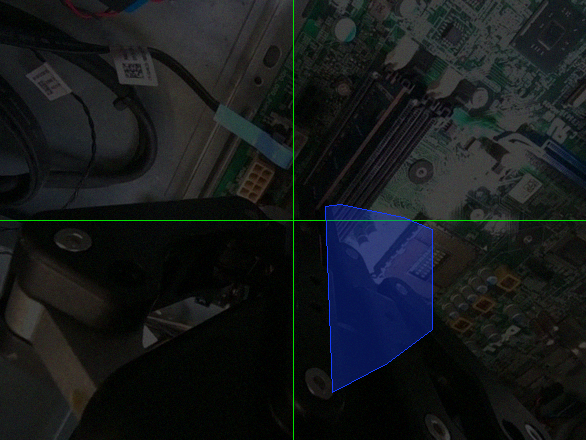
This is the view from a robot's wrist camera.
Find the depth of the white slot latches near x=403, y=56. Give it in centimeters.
around 13.1 centimetres
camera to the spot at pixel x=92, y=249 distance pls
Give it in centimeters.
around 6.9 centimetres
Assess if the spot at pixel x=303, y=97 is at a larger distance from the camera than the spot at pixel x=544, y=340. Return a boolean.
false
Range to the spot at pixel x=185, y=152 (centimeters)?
around 17.8 centimetres
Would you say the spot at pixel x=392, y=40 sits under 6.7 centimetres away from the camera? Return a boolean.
false
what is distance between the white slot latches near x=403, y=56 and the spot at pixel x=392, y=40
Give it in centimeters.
around 1.7 centimetres
